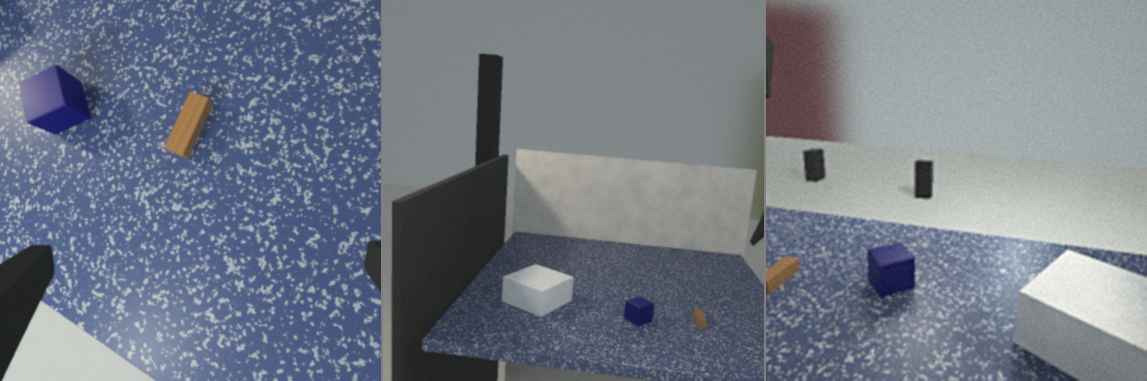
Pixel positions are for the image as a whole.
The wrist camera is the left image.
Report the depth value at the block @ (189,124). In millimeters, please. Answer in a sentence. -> The block @ (189,124) has a depth from the camera of 355 millimeters.
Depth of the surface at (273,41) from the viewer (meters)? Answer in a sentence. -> The camera is separated from the surface at (273,41) by 0.361 meters.
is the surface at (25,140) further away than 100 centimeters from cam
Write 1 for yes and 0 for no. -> 0
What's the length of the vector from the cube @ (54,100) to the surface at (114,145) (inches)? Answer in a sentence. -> The Euclidean distance from the cube @ (54,100) to the surface at (114,145) measures 3.1 inches.
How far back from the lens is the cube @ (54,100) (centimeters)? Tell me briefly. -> The cube @ (54,100) is at a depth of 36.8 centimeters.
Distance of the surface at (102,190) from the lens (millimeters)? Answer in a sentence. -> From where the picture was taken, the surface at (102,190) is about 396 millimeters away.
